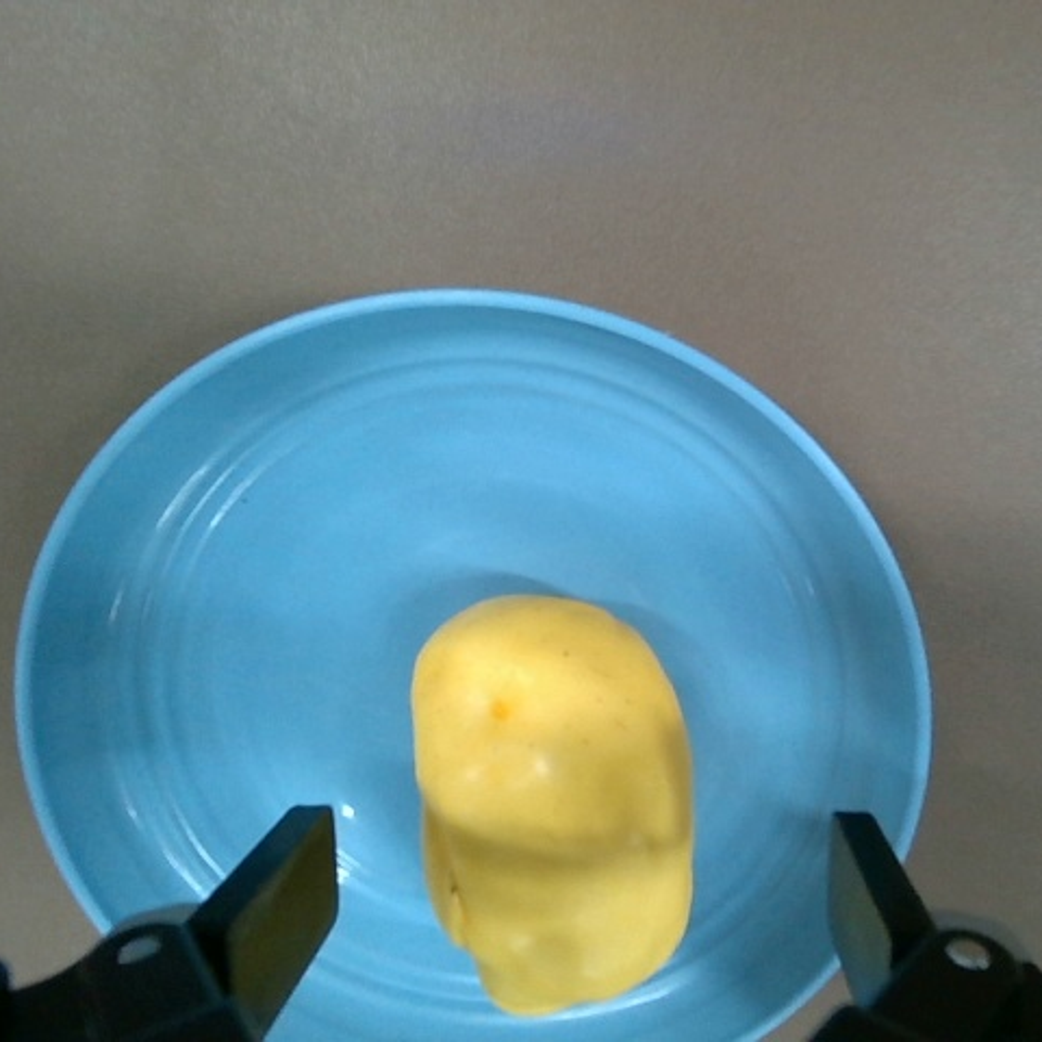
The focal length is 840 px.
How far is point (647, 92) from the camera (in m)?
0.17
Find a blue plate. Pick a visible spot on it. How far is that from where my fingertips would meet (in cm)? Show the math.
Where the fingertips would meet: pixel (590, 830), depth: about 16.4 cm
Blue plate: pixel (391, 461), depth: about 18.5 cm
Ahead = object depth - fingertip depth = 18.5 - 16.4 = 2.1 cm
Right of the fingertips: about -4.5 cm
Down from the fingertips: about -7.4 cm
Straight-line distance = sqrt(ahead^2 + right^2 + down^2) = sqrt(2.1^2 + (-4.5)^2 + (-7.4)^2) = 8.9 cm
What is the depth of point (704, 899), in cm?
20.7
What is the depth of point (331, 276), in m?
0.18
